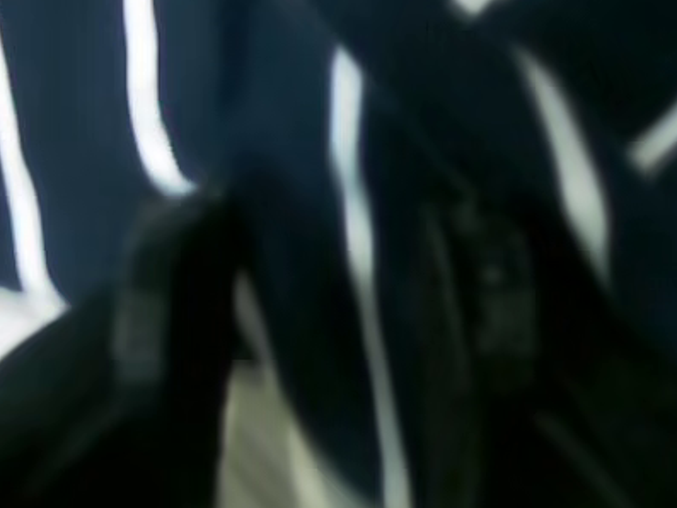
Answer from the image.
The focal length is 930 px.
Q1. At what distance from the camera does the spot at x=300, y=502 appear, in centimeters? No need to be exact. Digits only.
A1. 13

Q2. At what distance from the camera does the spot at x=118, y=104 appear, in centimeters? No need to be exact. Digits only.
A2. 13

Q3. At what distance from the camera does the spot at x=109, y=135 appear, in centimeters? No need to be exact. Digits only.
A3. 13

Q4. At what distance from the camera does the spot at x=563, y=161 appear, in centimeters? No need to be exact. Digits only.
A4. 11

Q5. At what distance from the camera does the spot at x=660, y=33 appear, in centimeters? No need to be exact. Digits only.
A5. 11

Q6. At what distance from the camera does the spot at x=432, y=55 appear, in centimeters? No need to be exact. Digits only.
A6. 11

